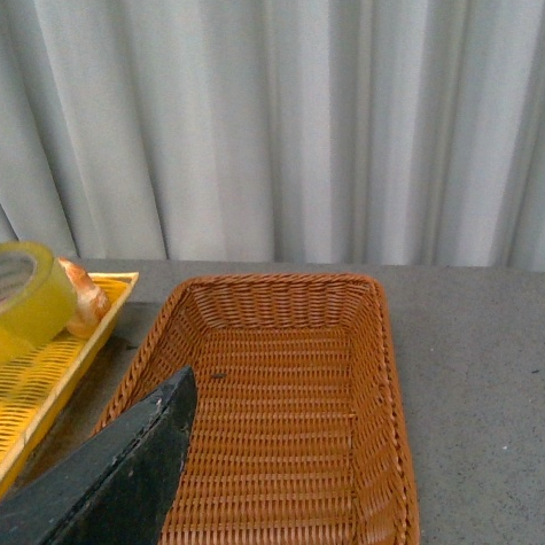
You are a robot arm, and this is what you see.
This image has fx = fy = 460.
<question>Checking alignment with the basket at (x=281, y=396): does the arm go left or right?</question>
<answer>Left.</answer>
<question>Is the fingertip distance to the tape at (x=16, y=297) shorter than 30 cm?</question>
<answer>No.</answer>
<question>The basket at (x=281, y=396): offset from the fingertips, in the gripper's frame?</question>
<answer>Left: 6.6 cm; down: 27.0 cm; forward: 26.5 cm.</answer>
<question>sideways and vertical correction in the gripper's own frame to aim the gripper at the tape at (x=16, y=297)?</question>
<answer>Left: 28.5 cm; down: 14.2 cm.</answer>
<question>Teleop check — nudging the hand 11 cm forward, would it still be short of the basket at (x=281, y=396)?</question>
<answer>Yes.</answer>
